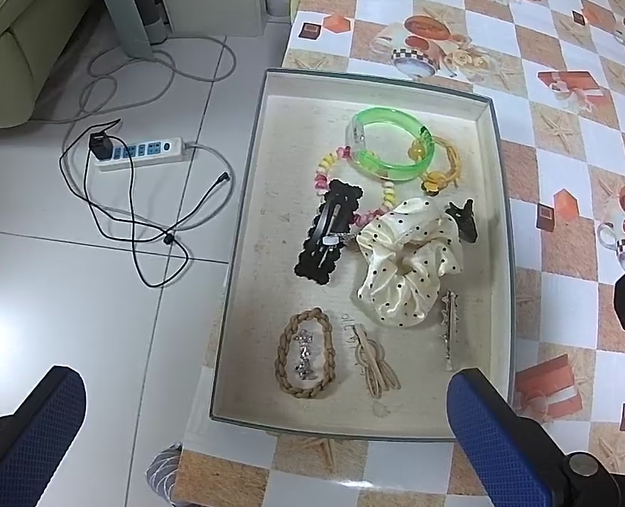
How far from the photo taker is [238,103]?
1077mm

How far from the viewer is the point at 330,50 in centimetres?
41.8

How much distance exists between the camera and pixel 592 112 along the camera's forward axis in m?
0.416

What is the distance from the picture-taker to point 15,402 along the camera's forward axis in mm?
802

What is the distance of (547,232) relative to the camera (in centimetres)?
36.3

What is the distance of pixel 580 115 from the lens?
16.22 inches

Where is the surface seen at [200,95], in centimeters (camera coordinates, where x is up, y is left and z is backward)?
(42.0, 29.0, -107.8)

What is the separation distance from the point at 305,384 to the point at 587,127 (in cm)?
40.5

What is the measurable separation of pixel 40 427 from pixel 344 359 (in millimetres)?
256

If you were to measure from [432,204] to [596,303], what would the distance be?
200 mm

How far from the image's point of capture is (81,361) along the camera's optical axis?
847 millimetres

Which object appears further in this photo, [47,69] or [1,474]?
[47,69]

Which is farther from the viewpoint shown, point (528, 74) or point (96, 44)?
point (96, 44)

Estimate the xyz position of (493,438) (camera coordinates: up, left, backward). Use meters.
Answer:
(-0.040, -0.040, -0.084)

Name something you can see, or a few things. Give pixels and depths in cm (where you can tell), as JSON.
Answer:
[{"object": "green bangle", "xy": [393, 144]}, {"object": "cream dotted scrunchie", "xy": [410, 268], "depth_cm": 31.7}, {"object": "braided oval clip", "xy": [307, 354], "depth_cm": 31.3}, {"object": "shallow beige tray", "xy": [261, 215], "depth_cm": 35.1}, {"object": "black clip", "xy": [329, 232], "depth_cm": 33.6}]

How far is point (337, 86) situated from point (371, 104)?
0.039m

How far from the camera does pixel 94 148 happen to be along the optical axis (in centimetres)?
94.3

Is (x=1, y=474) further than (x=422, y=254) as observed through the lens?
No
